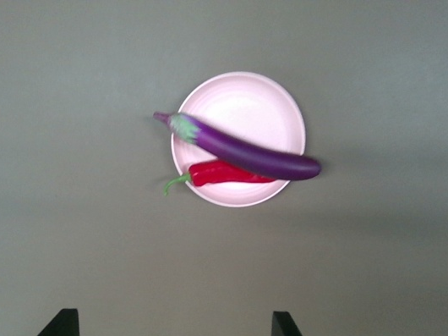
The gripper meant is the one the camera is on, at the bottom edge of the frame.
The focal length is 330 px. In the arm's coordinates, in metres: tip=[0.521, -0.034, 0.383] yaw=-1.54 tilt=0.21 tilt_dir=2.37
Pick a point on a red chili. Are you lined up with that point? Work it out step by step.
Red chili: pixel (216, 171)
Going straight down, the gripper lands at: (224, 191)
Offset right in the image ≈ -0.009 m
Offset up in the image ≈ 0.036 m
Image right, in the arm's axes = (cos(yaw), sin(yaw)) = (cos(-1.54), sin(-1.54)) = (0.031, -1.000)
Image up, in the arm's axes = (-sin(yaw), cos(yaw)) = (1.000, 0.031)
Move = offset right * image right + offset up * image up = -0.009 * (0.031, -1.000) + 0.036 * (1.000, 0.031) = (0.036, 0.010) m
New position = tip + move = (0.521, -0.034) + (0.036, 0.010) = (0.557, -0.024) m
Distance to move = sqrt(0.036^2 + 0.010^2) = 0.037 m
Lined up (within 0.02 m)? 0.037 >= 0.02, so no
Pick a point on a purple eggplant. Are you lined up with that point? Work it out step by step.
Purple eggplant: pixel (267, 162)
Going straight down, the gripper lands at: (224, 191)
Offset right in the image ≈ 0.064 m
Offset up in the image ≈ 0.050 m
Image right, in the arm's axes = (cos(yaw), sin(yaw)) = (cos(-1.54), sin(-1.54)) = (0.031, -1.000)
Image up, in the arm's axes = (-sin(yaw), cos(yaw)) = (1.000, 0.031)
Move = offset right * image right + offset up * image up = 0.064 * (0.031, -1.000) + 0.050 * (1.000, 0.031) = (0.052, -0.062) m
New position = tip + move = (0.521, -0.034) + (0.052, -0.062) = (0.573, -0.096) m
Distance to move = sqrt(0.052^2 + (-0.062)^2) = 0.081 m
Lined up (within 0.02 m)? 0.081 >= 0.02, so no
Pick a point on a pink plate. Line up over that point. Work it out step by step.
Pink plate: pixel (243, 103)
Going straight down, the gripper lands at: (224, 191)
Offset right in the image ≈ 0.029 m
Offset up in the image ≈ 0.134 m
Image right, in the arm's axes = (cos(yaw), sin(yaw)) = (cos(-1.54), sin(-1.54)) = (0.031, -1.000)
Image up, in the arm's axes = (-sin(yaw), cos(yaw)) = (1.000, 0.031)
Move = offset right * image right + offset up * image up = 0.029 * (0.031, -1.000) + 0.134 * (1.000, 0.031) = (0.135, -0.025) m
New position = tip + move = (0.521, -0.034) + (0.135, -0.025) = (0.656, -0.059) m
Distance to move = sqrt(0.135^2 + (-0.025)^2) = 0.137 m
Lined up before the move (within 0.02 m)? 0.137 >= 0.02, so no
